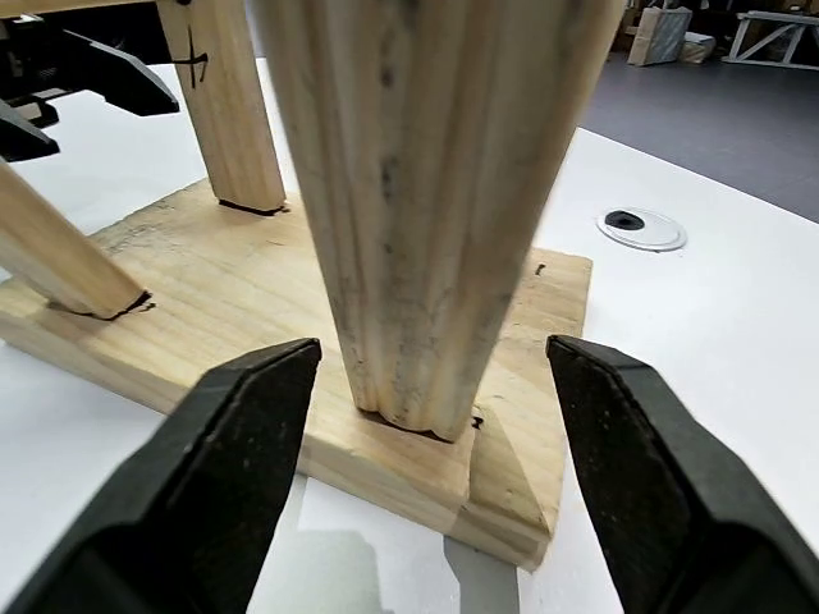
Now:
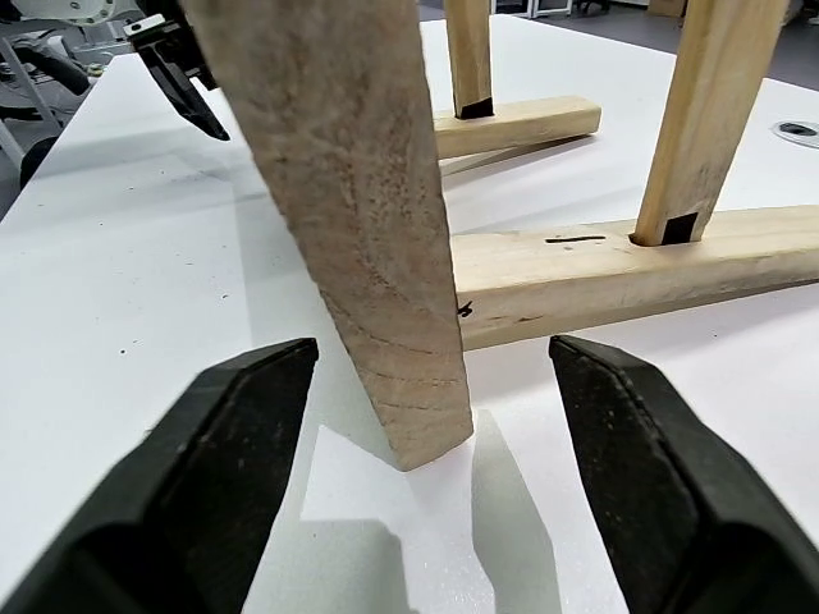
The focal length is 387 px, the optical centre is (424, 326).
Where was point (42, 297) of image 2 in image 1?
out of view
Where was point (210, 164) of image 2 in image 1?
out of view
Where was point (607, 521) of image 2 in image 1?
on the gripper
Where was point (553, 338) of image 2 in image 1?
on the gripper
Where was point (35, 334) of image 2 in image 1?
out of view
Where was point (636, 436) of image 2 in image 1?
on the gripper
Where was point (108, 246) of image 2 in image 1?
out of view
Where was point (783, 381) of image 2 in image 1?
out of view
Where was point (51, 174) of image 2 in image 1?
out of view
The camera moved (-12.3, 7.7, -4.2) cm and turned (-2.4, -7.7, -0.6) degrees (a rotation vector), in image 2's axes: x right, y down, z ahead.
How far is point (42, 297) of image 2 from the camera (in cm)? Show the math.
Match in image 1: out of view, so can't triangulate
Estimated depth ≈ 20.3 cm
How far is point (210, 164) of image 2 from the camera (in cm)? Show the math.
Match in image 1: out of view, so can't triangulate
Estimated depth ≈ 31.5 cm
